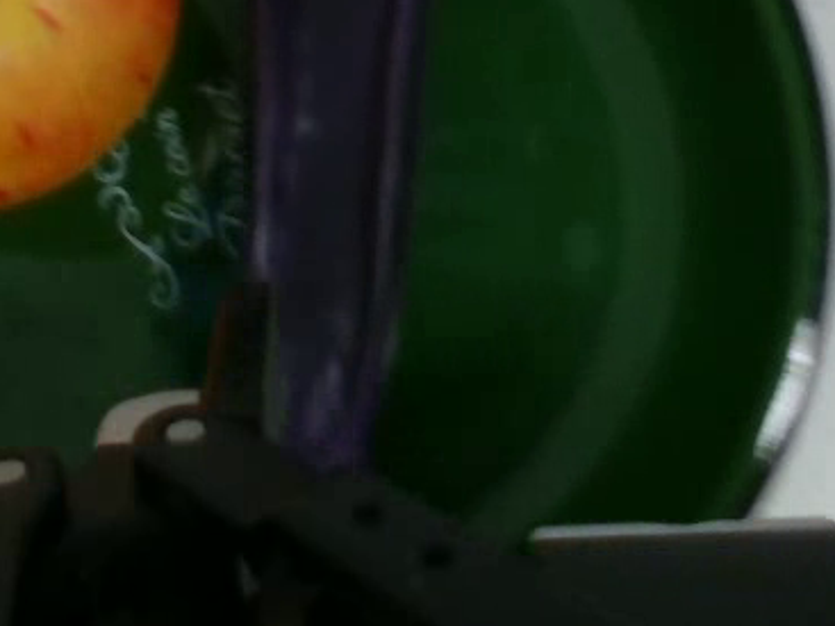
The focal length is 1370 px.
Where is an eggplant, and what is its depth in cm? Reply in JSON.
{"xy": [337, 64], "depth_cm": 25.3}
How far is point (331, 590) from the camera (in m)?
0.110
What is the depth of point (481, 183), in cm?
27.9
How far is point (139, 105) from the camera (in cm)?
24.8
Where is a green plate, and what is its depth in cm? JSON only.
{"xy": [647, 180], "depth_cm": 27.4}
